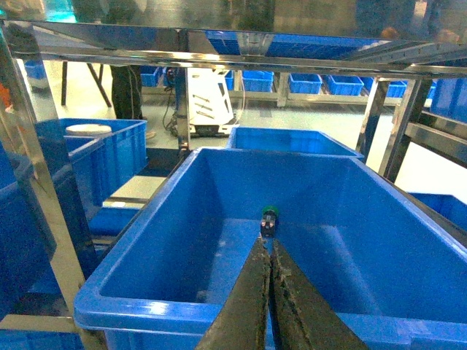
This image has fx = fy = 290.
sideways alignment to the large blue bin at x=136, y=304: 3.3 inches left.
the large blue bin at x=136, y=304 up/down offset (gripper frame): 4.5 inches down.
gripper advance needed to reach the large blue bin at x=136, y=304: 2.4 inches.
